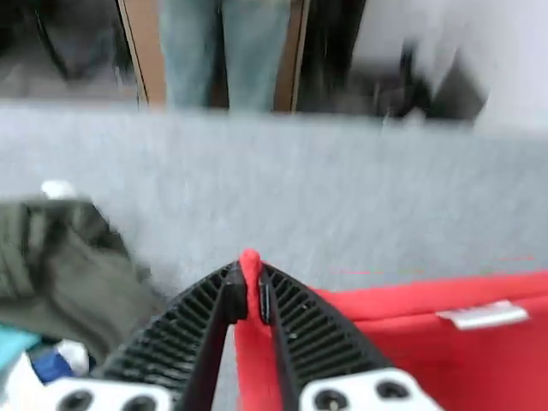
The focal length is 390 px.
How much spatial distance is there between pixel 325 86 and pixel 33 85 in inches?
49.33

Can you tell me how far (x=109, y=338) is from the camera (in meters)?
0.323

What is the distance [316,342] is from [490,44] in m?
1.358

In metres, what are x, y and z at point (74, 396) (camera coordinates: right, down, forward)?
(-0.036, 0.036, 0.073)

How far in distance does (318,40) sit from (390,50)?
1.100 feet

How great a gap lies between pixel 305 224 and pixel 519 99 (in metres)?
0.902

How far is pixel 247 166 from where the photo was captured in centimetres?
49.4

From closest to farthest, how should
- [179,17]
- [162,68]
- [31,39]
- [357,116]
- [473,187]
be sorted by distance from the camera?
[473,187] < [179,17] < [162,68] < [357,116] < [31,39]

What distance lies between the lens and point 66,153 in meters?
0.489

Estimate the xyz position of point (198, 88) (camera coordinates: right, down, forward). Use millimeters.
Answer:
(-181, -308, 1059)

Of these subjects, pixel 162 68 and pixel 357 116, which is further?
pixel 357 116

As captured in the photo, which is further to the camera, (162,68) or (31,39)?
(31,39)

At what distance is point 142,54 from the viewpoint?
1194 mm

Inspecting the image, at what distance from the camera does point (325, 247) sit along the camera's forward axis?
431 mm

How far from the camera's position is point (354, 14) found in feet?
5.303

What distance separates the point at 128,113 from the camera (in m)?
0.537

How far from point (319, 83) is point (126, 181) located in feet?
4.619

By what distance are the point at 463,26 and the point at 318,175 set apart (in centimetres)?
116.0

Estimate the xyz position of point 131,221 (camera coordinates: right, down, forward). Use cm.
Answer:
(-14.9, 2.2, 43.7)

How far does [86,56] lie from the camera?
1.793 metres

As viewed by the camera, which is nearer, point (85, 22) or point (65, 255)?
point (65, 255)

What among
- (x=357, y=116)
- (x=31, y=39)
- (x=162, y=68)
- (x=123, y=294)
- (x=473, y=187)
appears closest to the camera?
(x=123, y=294)

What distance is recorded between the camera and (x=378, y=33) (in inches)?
63.38
